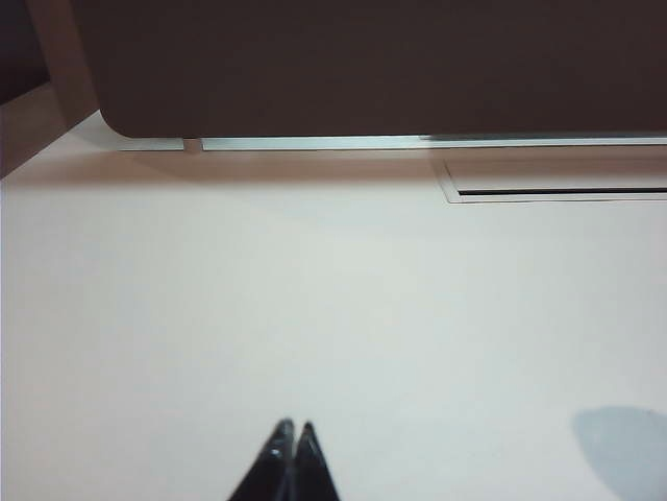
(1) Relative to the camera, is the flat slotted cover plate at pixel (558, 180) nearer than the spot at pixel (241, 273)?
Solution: nope
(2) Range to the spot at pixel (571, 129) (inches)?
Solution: 23.5 inches
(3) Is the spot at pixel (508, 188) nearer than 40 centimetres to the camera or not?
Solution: nope
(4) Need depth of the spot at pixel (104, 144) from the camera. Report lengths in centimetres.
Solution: 65.2 centimetres
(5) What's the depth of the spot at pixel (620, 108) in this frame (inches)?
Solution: 22.8 inches
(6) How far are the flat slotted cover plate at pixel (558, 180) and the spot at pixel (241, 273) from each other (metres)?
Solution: 0.369 metres
